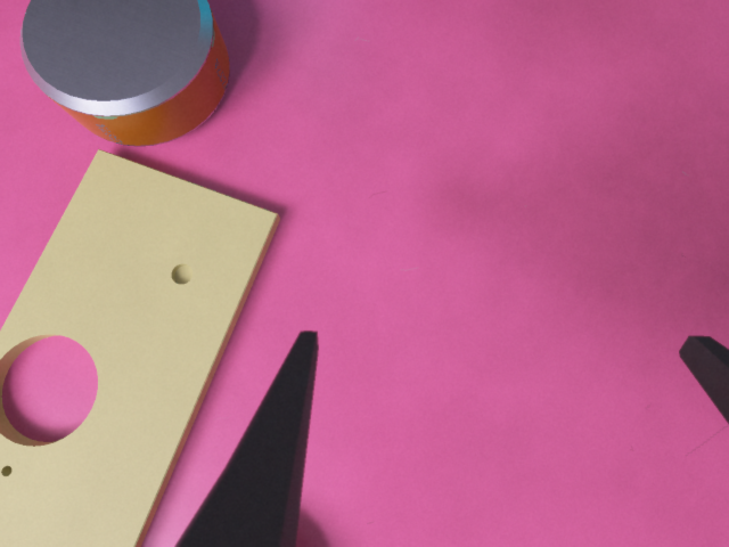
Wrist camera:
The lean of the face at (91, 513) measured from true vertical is 90°.
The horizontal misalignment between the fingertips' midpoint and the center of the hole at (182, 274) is 11.9 cm.
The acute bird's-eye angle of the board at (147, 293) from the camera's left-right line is 70°.
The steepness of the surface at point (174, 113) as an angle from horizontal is 90°.
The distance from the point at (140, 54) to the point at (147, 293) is 10.5 cm.
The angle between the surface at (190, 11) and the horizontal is 0°.
